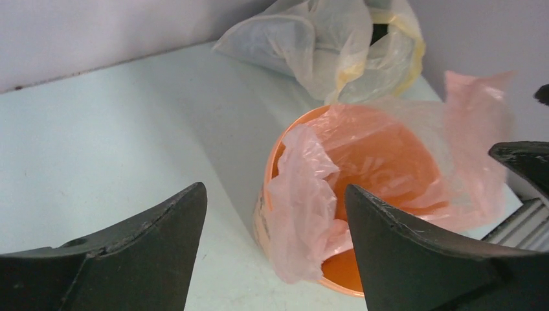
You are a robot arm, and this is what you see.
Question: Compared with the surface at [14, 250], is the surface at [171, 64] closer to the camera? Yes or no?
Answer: No.

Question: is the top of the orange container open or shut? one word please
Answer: open

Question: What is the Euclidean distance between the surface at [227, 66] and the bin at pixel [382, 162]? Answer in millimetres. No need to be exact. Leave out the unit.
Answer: 430

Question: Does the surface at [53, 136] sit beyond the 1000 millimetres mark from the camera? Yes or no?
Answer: No.

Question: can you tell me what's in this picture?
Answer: black gripper fingers are around an orange container with a pinkish see-through bag in it, on a pale surface with another clear bag behind.

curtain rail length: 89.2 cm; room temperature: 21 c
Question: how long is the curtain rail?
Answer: 89.2 cm long

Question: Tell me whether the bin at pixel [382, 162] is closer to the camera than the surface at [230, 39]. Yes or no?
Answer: Yes.

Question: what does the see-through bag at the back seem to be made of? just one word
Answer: plastic

